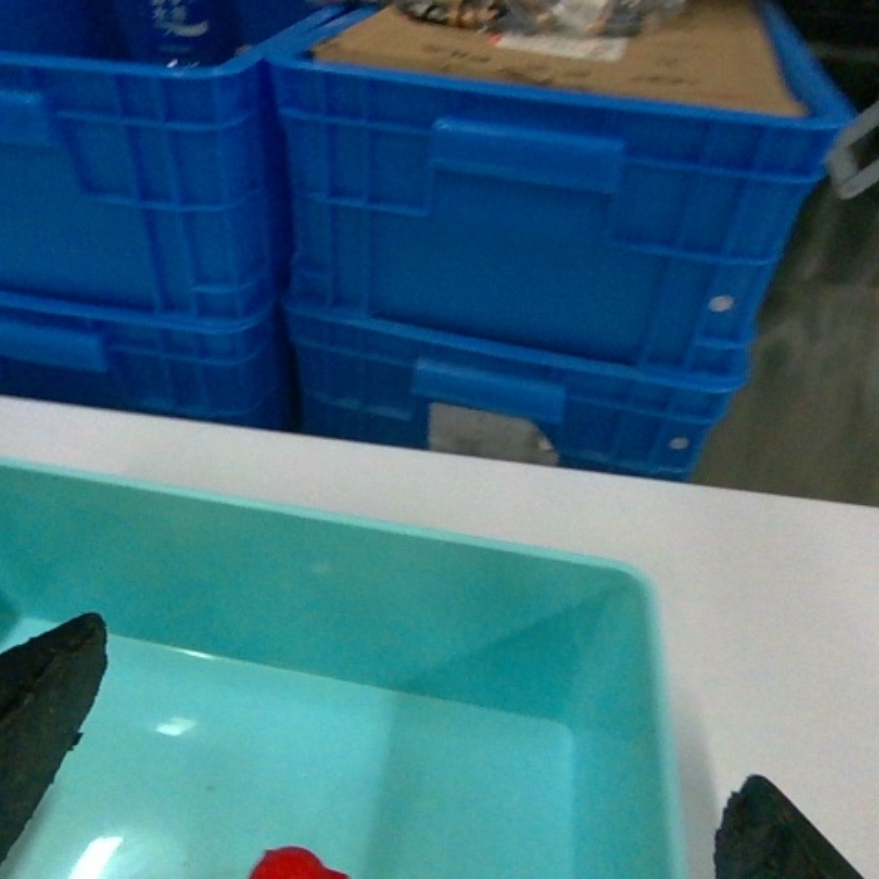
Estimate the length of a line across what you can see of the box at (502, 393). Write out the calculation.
True size: about 30.9 cm
Edges: (299, 368), (718, 421)
Apparent size = sqrt((718 - 299)^2 + (421 - 368)^2) = 422 px
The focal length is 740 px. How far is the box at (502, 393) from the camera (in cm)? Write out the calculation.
Depth = focal length * true size / apparent size = 740 * 30.9 / 422 = 54.2 cm
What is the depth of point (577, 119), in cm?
39.2
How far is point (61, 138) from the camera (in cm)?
42.8
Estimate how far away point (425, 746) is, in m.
0.303
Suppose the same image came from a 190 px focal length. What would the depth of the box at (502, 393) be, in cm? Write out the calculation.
Depth = focal length * true size / apparent size = 190 * 30.9 / 422 = 13.9 cm
